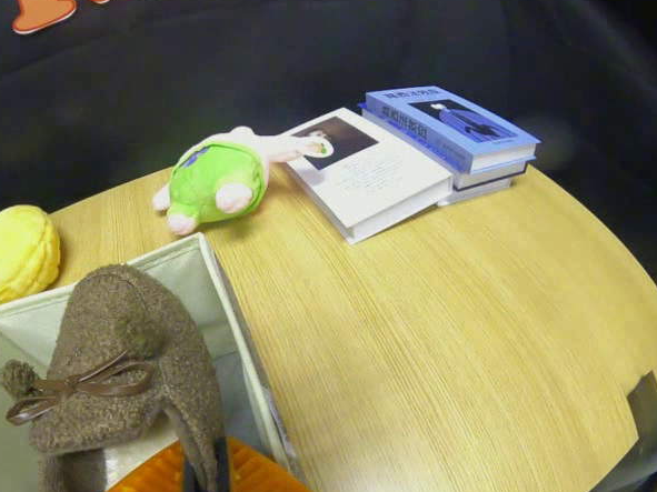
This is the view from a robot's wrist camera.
### Which is the far one, the open white book at (369, 172) or the wooden table at (444, 355)?
When the open white book at (369, 172) and the wooden table at (444, 355) are compared by camera distance, the farther is the open white book.

### Give the 3D distance separating the open white book at (369, 172) and the yellow bun-shaped toy at (15, 254). Roughly is fine.
As the crow flies, the open white book at (369, 172) to the yellow bun-shaped toy at (15, 254) is 48 centimeters.

### Seen from the camera, which is farther off, the yellow bun-shaped toy at (15, 254) or the brown fuzzy shoe at (119, 355)?
Of the yellow bun-shaped toy at (15, 254) and the brown fuzzy shoe at (119, 355), the one sitting further away is the yellow bun-shaped toy.

